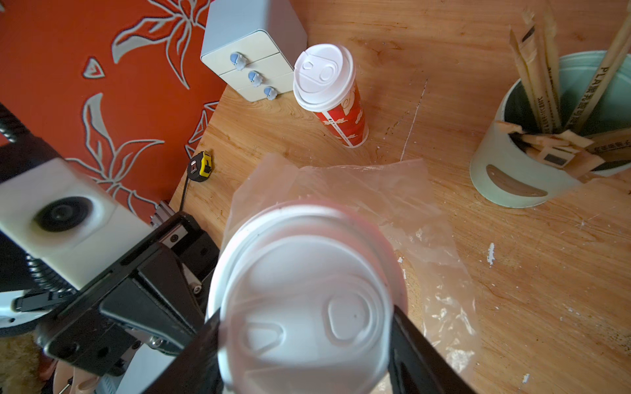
Prompt: Point to a cream cup, then give the depth in centimeters. Format: JSON
Response: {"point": [303, 300], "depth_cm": 9}

Prompt: Find the true width of the red-printed cup. Use centimeters. A rough figure will do. Format: JSON
Response: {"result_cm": 9}

